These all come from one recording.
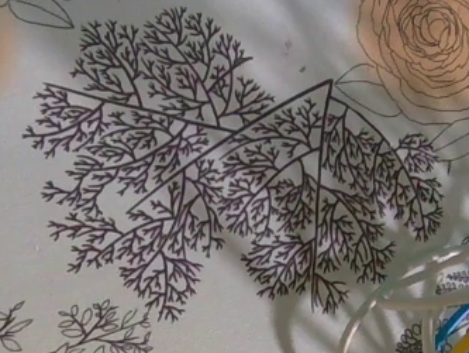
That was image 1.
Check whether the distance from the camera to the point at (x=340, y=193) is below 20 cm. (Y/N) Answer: Y
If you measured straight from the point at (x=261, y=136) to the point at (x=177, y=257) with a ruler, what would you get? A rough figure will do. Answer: roughly 3 cm
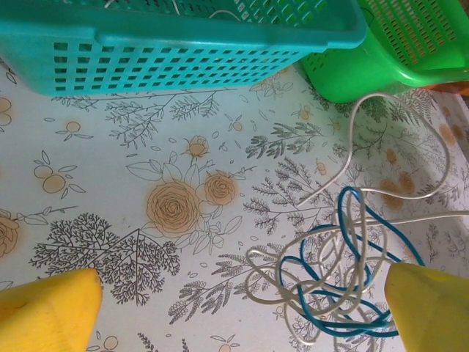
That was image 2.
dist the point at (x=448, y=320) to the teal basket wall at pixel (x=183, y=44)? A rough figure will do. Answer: roughly 14 cm
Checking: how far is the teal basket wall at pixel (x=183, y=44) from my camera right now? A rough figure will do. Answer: roughly 13 cm
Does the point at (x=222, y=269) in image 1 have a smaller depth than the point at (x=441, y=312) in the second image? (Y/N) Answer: N
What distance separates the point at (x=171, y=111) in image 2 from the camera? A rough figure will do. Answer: roughly 24 cm
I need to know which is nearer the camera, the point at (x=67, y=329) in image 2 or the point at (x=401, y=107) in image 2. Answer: the point at (x=67, y=329) in image 2
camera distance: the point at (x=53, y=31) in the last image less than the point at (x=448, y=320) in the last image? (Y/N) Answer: N
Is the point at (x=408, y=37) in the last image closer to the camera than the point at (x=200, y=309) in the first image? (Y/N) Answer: N
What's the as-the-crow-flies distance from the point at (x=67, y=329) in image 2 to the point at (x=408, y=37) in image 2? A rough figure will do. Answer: roughly 52 cm
